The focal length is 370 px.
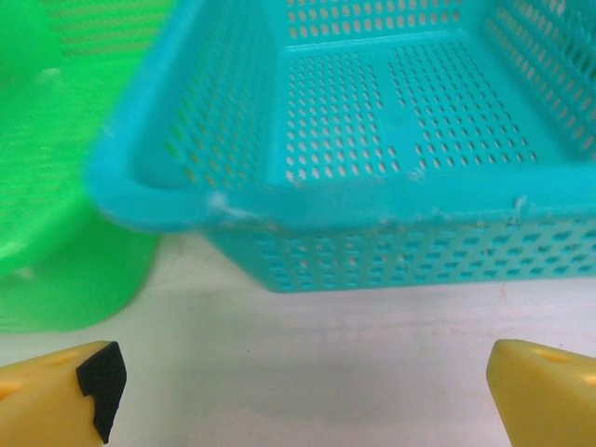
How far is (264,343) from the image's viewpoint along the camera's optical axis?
17.7 centimetres

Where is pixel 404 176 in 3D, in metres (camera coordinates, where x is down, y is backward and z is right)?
(-0.012, -0.092, 0.027)

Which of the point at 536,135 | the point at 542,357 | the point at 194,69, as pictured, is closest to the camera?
the point at 542,357

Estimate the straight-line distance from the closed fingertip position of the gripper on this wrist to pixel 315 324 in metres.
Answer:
0.09

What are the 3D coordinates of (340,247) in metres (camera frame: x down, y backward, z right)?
(0.009, -0.132, 0.015)

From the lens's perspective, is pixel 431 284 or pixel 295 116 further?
pixel 295 116

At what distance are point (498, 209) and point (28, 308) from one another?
177 mm

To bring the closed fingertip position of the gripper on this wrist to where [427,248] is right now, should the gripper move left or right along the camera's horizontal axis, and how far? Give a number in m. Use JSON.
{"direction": "right", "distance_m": 0.046}

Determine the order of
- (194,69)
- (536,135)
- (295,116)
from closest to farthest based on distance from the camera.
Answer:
(194,69)
(536,135)
(295,116)

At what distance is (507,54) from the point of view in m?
0.30

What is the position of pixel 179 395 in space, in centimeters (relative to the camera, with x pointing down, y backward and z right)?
(7.8, -16.5, -5.4)

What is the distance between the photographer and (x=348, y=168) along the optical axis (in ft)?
0.81

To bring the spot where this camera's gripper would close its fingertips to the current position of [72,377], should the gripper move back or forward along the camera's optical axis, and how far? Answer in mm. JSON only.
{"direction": "back", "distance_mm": 17}

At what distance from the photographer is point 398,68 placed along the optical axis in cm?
32.5

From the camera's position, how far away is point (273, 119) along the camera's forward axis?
0.29 m

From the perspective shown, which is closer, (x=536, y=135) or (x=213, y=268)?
(x=213, y=268)

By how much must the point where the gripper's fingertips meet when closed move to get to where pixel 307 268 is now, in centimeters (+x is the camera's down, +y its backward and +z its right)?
(-1.6, -6.0, 0.2)

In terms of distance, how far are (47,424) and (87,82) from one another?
15.24 inches

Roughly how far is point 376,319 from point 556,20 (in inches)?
9.55

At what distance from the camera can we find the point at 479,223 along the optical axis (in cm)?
8.8

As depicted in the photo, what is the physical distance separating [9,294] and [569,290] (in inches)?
9.57

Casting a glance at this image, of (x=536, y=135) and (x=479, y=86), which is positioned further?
(x=479, y=86)

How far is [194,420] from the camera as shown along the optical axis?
0.16m

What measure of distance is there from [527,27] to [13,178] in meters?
0.41

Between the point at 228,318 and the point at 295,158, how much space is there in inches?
4.81

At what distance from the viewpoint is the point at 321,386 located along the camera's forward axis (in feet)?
0.53

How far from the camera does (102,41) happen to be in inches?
14.97
